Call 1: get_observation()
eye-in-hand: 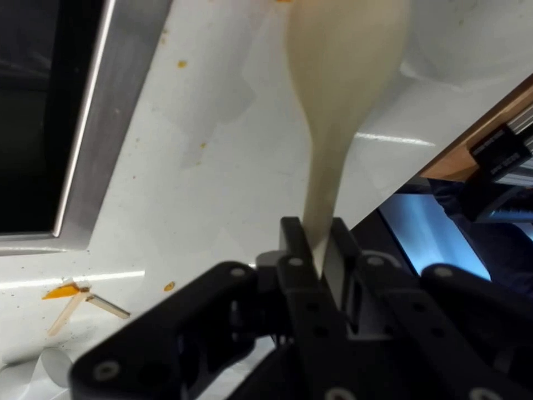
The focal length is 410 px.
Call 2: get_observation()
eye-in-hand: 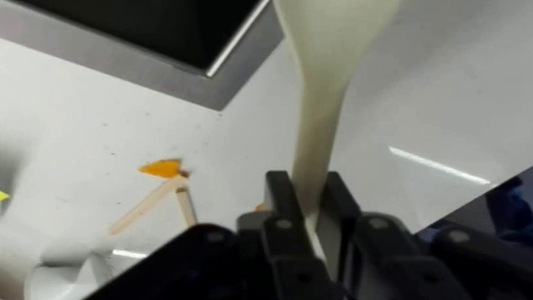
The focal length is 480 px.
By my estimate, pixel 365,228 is 130 mm from the camera.
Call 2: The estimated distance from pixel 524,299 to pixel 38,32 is 171 mm.
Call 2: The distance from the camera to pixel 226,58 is 201 mm.
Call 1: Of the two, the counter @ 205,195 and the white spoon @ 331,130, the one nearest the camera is the white spoon.
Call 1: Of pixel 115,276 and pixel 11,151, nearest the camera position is pixel 11,151.
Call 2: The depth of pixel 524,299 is 111 mm.
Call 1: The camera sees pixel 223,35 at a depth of 138 mm.
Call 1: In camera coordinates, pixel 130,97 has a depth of 143 mm.
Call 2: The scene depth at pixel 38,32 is 172 mm.
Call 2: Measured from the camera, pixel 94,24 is 178 mm away.
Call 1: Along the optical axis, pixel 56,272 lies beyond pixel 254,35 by 84 mm.
